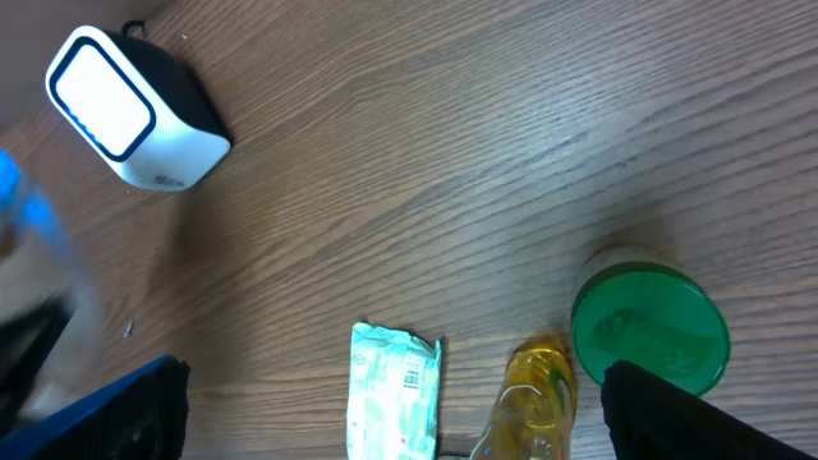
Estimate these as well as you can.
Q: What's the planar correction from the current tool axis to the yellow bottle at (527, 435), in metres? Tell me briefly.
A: About 0.061 metres to the right and 0.111 metres down.
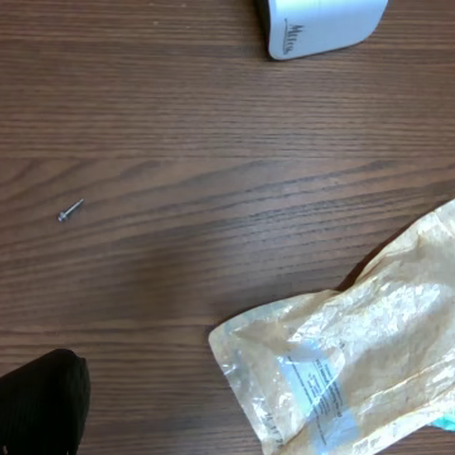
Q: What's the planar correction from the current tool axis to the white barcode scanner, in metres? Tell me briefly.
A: About 0.020 metres to the right and 0.073 metres up.
